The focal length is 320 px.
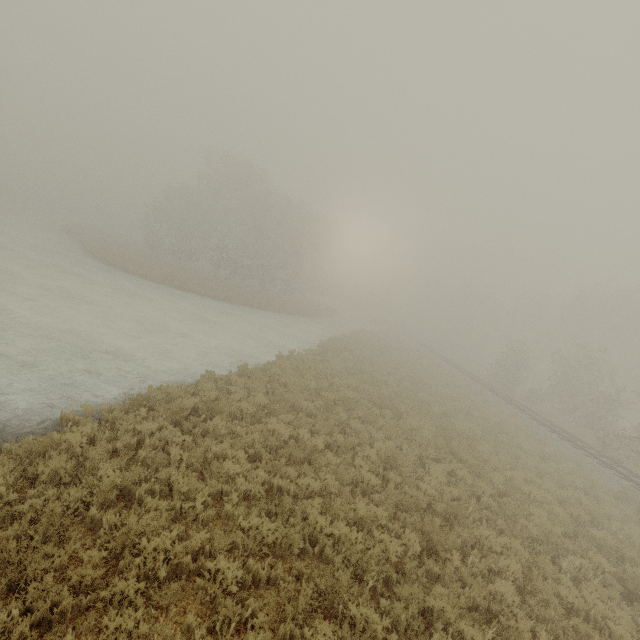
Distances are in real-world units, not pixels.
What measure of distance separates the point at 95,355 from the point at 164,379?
9.43 feet

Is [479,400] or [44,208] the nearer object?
[479,400]

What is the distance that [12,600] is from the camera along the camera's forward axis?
3.74 metres

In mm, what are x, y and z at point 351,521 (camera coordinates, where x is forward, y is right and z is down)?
(7191, 708, 4528)

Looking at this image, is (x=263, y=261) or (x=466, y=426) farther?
(x=263, y=261)

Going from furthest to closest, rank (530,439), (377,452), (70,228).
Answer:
(70,228) → (530,439) → (377,452)

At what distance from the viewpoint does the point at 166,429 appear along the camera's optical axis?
827cm

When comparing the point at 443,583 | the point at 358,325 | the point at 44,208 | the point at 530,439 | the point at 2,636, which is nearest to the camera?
the point at 2,636

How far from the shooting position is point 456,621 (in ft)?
17.4

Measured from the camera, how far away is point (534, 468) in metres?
13.6

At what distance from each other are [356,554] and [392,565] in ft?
3.70

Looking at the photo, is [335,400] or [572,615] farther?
[335,400]

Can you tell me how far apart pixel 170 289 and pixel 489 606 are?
2870 cm

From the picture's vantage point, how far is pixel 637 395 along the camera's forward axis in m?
24.8

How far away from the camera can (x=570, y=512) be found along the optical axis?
10953mm

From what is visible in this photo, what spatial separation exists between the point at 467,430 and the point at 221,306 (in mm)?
21961

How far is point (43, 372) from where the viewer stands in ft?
31.4

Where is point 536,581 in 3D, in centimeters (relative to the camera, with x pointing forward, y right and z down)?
(696, 471, 569)

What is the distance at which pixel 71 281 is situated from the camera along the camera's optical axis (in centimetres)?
2033
